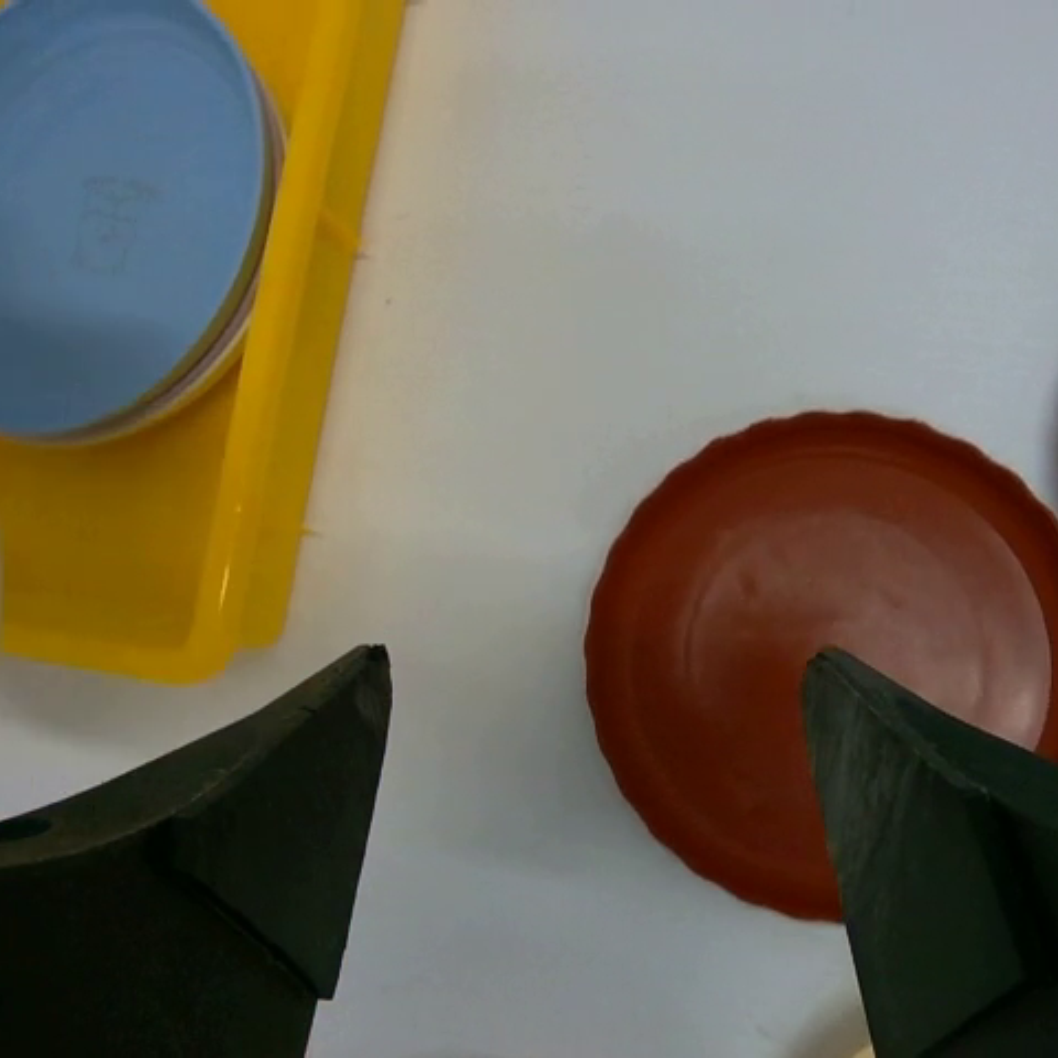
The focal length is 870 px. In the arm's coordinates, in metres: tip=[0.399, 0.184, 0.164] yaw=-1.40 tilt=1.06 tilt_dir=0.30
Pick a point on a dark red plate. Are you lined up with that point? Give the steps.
Dark red plate: pixel (867, 534)
Spot straight below the gripper: (707, 687)
Offset right in the image ≈ 0.059 m
Offset up in the image ≈ 0.054 m
Image right, in the arm's axes = (cos(yaw), sin(yaw)) = (cos(-1.40), sin(-1.40)) = (0.170, -0.985)
Image up, in the arm's axes = (-sin(yaw), cos(yaw)) = (0.985, 0.170)
Move = offset right × image right + offset up × image up = 0.059 × (0.170, -0.985) + 0.054 × (0.985, 0.170) = (0.063, -0.049) m
Target = tip + move = (0.399, 0.184) + (0.063, -0.049) = (0.462, 0.135) m
Distance to move = √(0.063² + (-0.049)²) = 0.080 m
Lined up (within 0.02 m)? 0.080 ≥ 0.02, so no
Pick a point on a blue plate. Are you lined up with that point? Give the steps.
Blue plate: pixel (78, 177)
Spot straight below the gripper: (707, 687)
Offset right in the image ≈ -0.273 m
Offset up in the image ≈ 0.229 m
Image right, in the arm's axes = (cos(yaw), sin(yaw)) = (cos(-1.40), sin(-1.40)) = (0.170, -0.985)
Image up, in the arm's axes = (-sin(yaw), cos(yaw)) = (0.985, 0.170)
Move = offset right × image right + offset up × image up = -0.273 × (0.170, -0.985) + 0.229 × (0.985, 0.170) = (0.179, 0.308) m
Target = tip + move = (0.399, 0.184) + (0.179, 0.308) = (0.578, 0.492) m
Distance to move = √(0.179² + 0.308²) = 0.356 m
Lined up (within 0.02 m)? 0.356 ≥ 0.02, so no
